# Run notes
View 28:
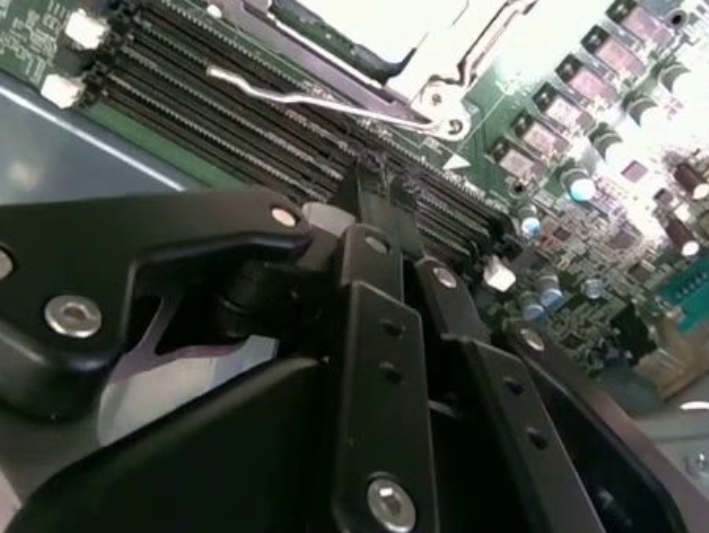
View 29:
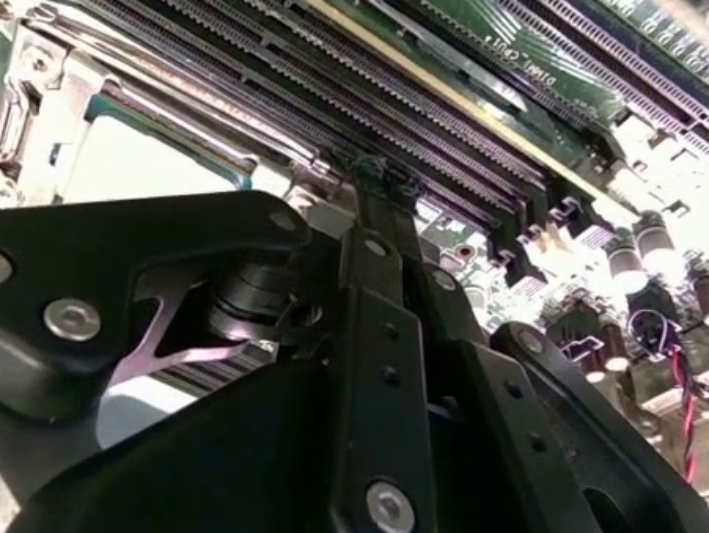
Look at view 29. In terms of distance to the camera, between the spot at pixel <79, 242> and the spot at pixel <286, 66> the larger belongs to the spot at pixel <286, 66>.
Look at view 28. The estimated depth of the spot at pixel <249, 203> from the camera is 110 millimeters.
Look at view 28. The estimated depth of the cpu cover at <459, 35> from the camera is 174 millimeters.
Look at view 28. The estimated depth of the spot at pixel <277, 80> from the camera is 185 millimeters.
